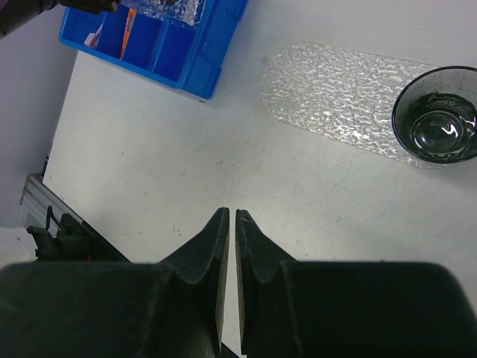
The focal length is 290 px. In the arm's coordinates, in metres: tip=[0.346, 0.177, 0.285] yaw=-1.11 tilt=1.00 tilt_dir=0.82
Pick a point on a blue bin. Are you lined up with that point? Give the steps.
Blue bin: at (177, 56)
Spot straight below the gripper: (335, 199)
Error right in the picture ≈ -0.253 m
Error up in the picture ≈ 0.242 m
Picture right, in the arm's axes = (cos(yaw), sin(yaw)) = (cos(-1.11), sin(-1.11)) = (0.445, -0.896)
Picture up, in the arm's axes = (-sin(yaw), cos(yaw)) = (0.896, 0.445)
Move = error right × picture right + error up × picture up = -0.253 × (0.445, -0.896) + 0.242 × (0.896, 0.445) = (0.104, 0.334) m
Goal = tip + move = (0.346, 0.177) + (0.104, 0.334) = (0.450, 0.511) m
Length of the move = √(0.104² + 0.334²) = 0.350 m
Lined up (within 0.02 m)? 0.350 ≥ 0.02, so no
